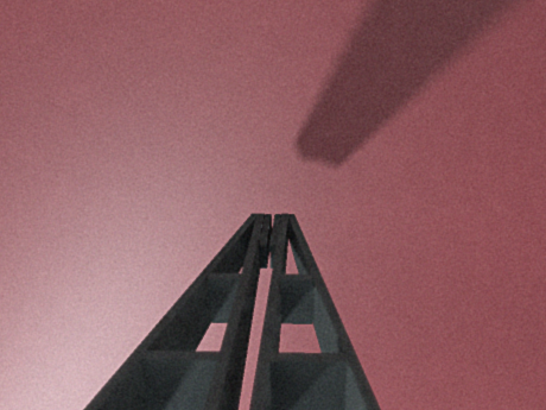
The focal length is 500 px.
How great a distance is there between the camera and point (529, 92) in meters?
0.10

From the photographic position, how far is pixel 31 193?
5.75 inches

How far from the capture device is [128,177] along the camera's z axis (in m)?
0.14

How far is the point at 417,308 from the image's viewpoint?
146 millimetres

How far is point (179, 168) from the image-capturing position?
0.13m

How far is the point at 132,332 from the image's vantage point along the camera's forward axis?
182mm

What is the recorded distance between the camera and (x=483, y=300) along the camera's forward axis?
13.8 cm

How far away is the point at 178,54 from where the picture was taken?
4.28 inches

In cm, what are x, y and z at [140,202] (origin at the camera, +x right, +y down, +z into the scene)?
(-3.6, -0.1, 14.0)

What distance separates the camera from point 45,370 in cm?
21.2
